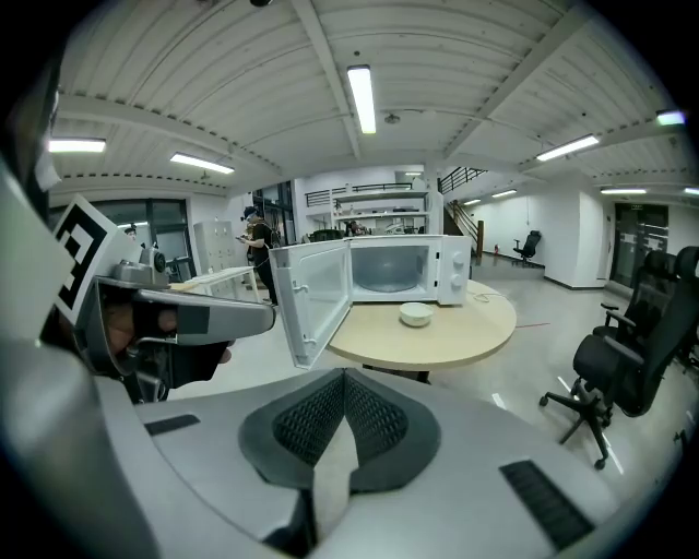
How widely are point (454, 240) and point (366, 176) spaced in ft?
16.68

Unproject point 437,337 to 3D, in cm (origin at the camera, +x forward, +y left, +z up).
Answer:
(40.0, -24.6, -13.3)

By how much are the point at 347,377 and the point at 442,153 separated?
14.526 feet

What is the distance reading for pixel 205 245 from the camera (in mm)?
3024

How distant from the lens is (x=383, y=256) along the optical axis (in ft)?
2.72

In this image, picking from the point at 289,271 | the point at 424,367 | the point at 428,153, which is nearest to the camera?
the point at 289,271

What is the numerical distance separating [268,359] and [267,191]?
5.39 metres

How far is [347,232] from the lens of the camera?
11.551 feet

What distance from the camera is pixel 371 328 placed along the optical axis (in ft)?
1.60

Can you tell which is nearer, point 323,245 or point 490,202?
point 323,245

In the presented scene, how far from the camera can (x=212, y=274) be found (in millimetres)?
1852

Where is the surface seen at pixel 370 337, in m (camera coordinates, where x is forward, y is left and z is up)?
(0.439, -0.069, -0.136)

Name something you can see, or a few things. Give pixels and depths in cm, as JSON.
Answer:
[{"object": "white microwave", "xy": [411, 271], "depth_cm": 81.6}]

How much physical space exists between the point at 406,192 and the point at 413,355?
10.927 feet

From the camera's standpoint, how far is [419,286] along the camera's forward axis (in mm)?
652

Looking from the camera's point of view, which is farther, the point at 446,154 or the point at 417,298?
the point at 446,154

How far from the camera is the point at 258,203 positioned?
15.440 ft

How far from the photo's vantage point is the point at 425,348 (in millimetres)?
368
